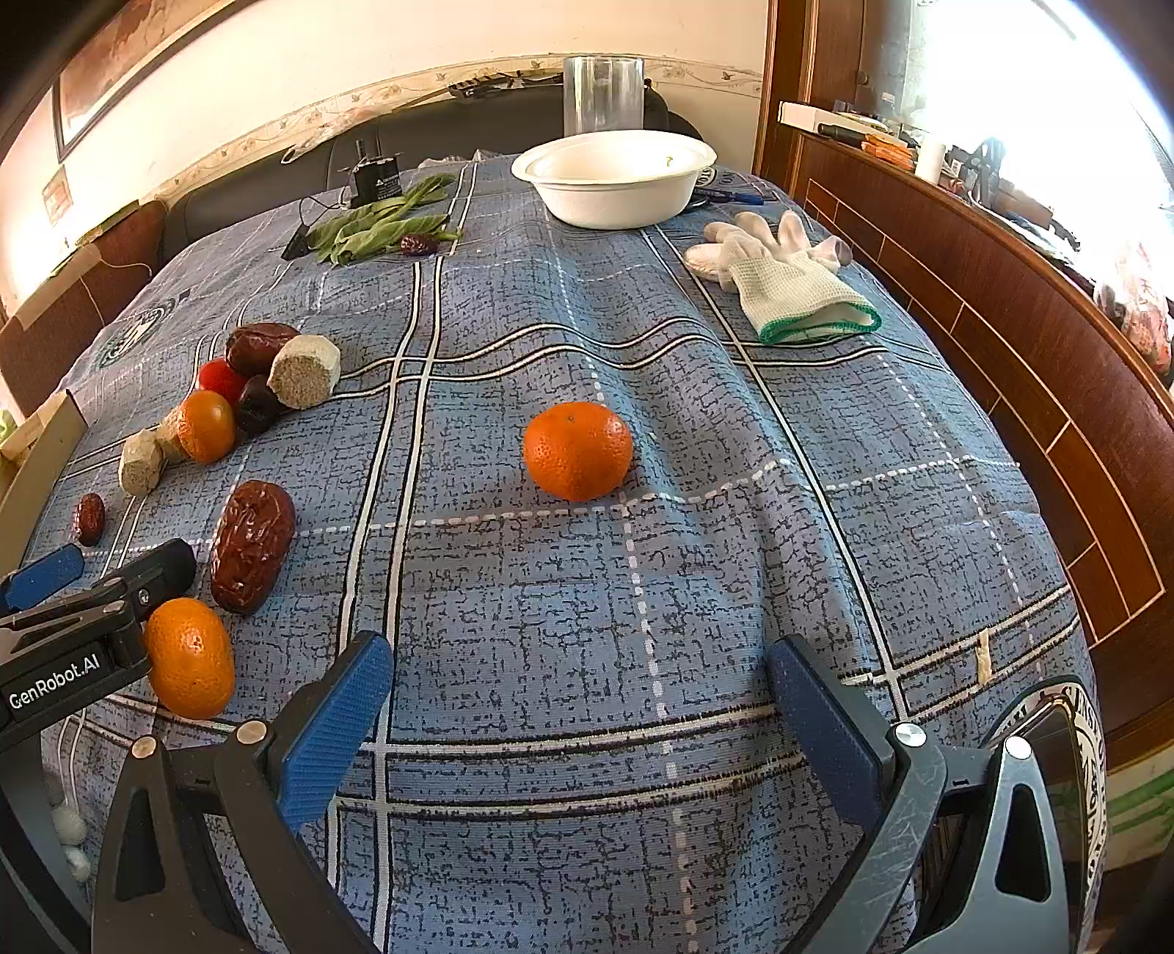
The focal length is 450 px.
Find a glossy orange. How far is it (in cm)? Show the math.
Pixel: (578, 450)
Endpoints: (522, 452), (634, 452)
Apparent size = 634 - 522 = 112 px
True size ≈ 3.2 cm
Depth = focal length × true size / apparent size = 450 × 3.2 / 112 = 12.9 cm
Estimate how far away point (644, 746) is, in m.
0.094
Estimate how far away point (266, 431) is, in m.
0.166
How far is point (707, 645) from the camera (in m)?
0.108
